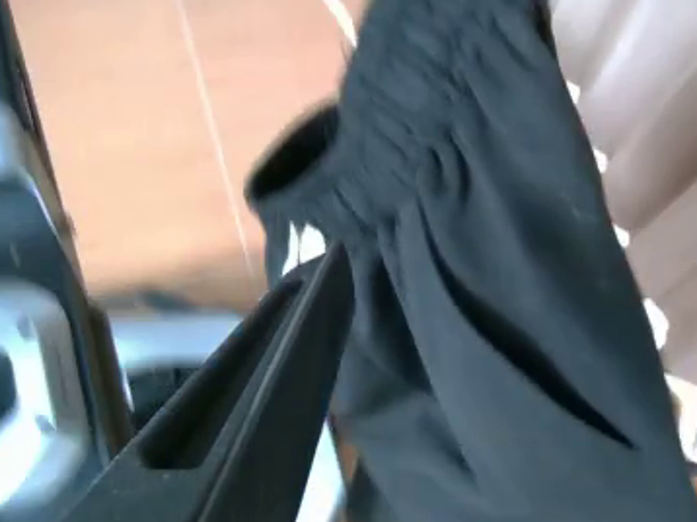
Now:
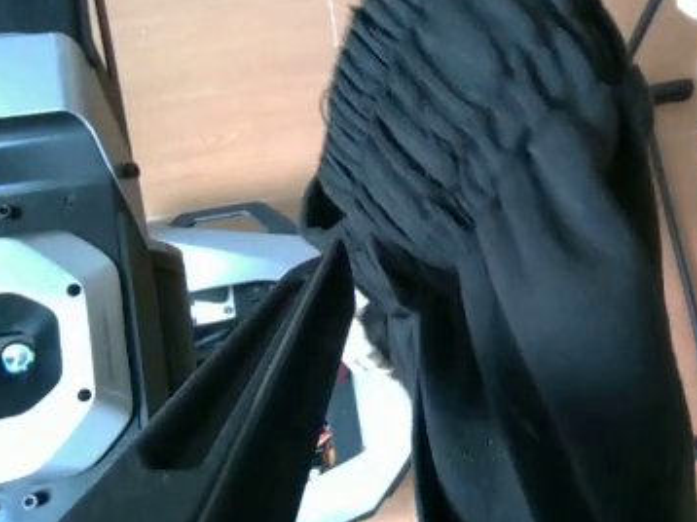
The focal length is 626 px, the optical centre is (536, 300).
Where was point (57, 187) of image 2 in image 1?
[1, 238]
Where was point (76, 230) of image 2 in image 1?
[24, 274]
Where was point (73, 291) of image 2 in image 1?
[24, 330]
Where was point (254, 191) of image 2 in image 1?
[134, 278]
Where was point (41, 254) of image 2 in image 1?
out of view
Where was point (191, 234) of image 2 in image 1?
hidden
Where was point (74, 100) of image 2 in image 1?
[13, 157]
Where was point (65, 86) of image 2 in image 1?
[3, 145]
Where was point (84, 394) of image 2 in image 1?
[44, 424]
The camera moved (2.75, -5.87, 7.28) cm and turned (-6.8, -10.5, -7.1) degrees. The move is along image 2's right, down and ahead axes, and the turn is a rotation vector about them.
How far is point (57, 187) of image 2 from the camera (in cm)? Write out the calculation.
Same point in image 1: (1, 238)
Lens distortion: too large to triangulate
Depth ≈ 36.6 cm
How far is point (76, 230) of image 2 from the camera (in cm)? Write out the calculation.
Same point in image 1: (24, 274)
Lens distortion: too large to triangulate
Depth ≈ 36.7 cm
